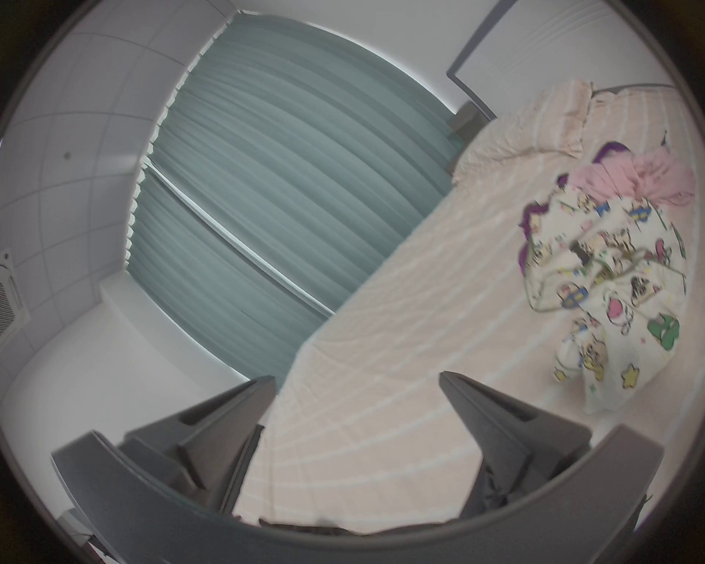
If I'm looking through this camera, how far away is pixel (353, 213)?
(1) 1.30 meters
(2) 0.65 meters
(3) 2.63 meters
1

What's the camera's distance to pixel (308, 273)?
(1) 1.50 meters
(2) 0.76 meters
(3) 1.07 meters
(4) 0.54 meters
1

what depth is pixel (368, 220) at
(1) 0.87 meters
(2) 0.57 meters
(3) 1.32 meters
3

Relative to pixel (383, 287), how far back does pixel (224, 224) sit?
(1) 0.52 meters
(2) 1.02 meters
1

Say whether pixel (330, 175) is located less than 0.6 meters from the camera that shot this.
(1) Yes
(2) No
2

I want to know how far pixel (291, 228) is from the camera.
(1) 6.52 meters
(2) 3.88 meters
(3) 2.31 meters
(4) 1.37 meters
4

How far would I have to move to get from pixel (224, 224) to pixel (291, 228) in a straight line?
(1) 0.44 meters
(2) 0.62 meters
2

